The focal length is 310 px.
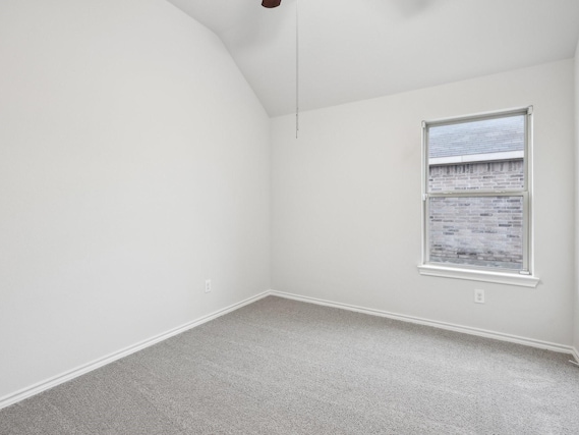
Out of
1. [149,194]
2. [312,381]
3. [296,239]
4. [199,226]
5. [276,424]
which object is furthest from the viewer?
[296,239]

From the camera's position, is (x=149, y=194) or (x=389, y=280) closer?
(x=149, y=194)

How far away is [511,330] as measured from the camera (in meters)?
2.74

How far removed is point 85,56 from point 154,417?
241 cm

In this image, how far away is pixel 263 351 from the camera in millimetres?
2567

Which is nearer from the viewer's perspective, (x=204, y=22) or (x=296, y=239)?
(x=204, y=22)

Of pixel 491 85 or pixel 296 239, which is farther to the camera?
pixel 296 239

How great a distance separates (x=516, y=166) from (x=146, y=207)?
329 centimetres

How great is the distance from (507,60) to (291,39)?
192cm

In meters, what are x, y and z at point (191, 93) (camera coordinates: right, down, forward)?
(-0.95, -1.21, 3.03)

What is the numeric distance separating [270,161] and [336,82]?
132cm

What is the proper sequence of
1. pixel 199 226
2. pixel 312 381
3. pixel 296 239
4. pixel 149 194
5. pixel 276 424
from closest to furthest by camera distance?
pixel 276 424, pixel 312 381, pixel 149 194, pixel 199 226, pixel 296 239

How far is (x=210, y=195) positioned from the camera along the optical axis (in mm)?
3268

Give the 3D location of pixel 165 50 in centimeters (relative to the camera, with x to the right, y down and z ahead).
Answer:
(-111, -149, 277)

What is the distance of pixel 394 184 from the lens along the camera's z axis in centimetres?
327

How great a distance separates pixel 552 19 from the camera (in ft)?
7.65

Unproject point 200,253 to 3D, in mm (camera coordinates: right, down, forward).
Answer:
(-901, 362, 3164)

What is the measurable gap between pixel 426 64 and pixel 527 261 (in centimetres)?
198

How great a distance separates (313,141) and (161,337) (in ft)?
8.73

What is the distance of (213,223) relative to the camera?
3312 millimetres

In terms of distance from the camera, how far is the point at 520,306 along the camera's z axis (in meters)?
2.70

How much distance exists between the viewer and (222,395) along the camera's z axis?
77.5 inches

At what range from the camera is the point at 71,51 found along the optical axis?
213 cm
